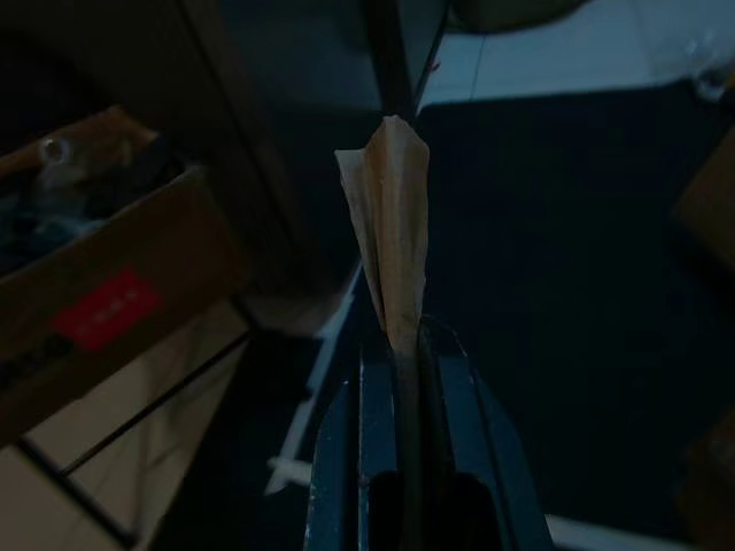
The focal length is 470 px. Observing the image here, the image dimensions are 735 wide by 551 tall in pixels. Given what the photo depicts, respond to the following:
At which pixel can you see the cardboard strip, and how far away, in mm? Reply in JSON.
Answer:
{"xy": [391, 229], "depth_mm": 111}

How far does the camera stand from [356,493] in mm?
64

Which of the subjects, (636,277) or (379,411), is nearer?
(379,411)

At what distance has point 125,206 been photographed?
0.550 metres

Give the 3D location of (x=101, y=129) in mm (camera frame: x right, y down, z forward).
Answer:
(-411, -215, 734)

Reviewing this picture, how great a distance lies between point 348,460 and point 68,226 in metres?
0.602

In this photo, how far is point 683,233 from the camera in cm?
96.3

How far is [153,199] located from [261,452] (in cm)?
56.4

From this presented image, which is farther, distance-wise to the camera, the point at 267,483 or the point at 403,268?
the point at 267,483

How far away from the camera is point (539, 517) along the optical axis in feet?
0.206

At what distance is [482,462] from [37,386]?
63.1 cm

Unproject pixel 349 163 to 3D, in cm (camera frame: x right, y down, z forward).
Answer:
(-0.4, -2.7, 12.5)

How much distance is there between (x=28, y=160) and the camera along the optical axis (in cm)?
70.7

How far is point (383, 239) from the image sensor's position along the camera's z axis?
11.2cm

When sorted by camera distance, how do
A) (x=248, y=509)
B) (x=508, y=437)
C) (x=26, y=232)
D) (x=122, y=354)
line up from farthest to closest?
(x=248, y=509) → (x=122, y=354) → (x=26, y=232) → (x=508, y=437)

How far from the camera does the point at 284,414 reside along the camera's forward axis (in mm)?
929

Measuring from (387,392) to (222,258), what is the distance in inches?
22.31

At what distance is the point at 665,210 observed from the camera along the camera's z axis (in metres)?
1.012
